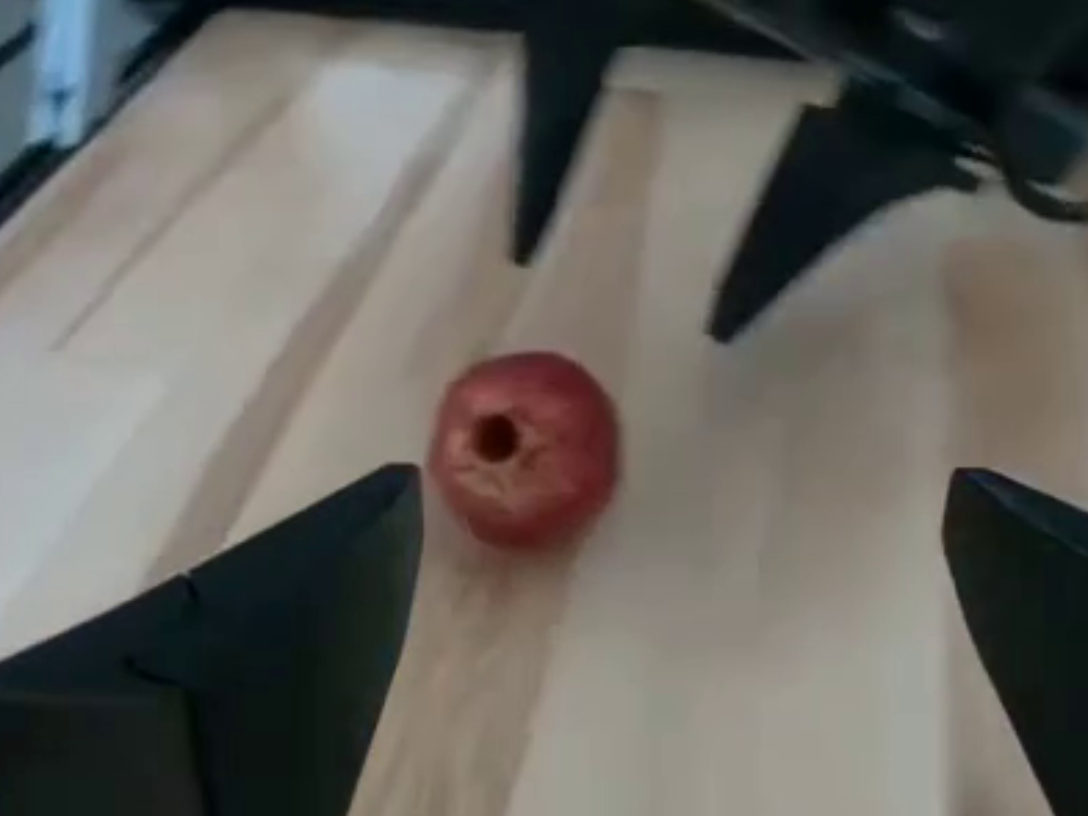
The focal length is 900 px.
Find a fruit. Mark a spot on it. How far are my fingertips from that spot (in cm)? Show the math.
Where the fingertips would meet: at (689, 503), depth ≈ 10.9 cm
Fruit: at (524, 449), depth ≈ 19.5 cm
Forward = object depth − fingertip depth = 19.5 − 10.9 = 8.6 cm
Right of the fingertips ≈ -2.8 cm
Down from the fingertips ≈ 0.3 cm
Straight-line distance = √(forward² + right² + down²) = √(8.6² + (-2.8)² + 0.3²) = 9.0 cm
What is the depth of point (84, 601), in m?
0.218
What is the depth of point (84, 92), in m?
0.346
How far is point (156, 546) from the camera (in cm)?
22.8
